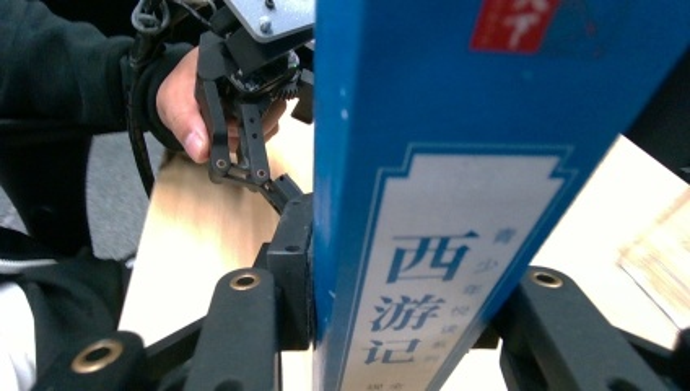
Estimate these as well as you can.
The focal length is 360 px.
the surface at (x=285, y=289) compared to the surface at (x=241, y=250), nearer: the surface at (x=285, y=289)
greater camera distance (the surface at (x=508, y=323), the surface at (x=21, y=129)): the surface at (x=21, y=129)
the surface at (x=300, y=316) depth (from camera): 8 centimetres
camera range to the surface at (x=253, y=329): 6 centimetres
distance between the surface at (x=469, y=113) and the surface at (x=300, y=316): 6 centimetres
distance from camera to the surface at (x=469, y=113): 4 centimetres
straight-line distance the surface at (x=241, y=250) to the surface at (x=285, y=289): 21 centimetres
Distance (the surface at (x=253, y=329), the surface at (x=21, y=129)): 38 centimetres
